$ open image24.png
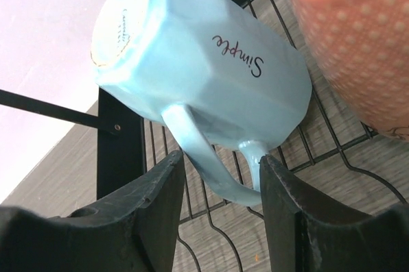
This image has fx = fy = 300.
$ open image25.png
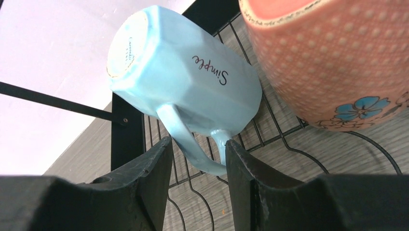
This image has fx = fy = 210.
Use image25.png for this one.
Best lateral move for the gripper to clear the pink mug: left.
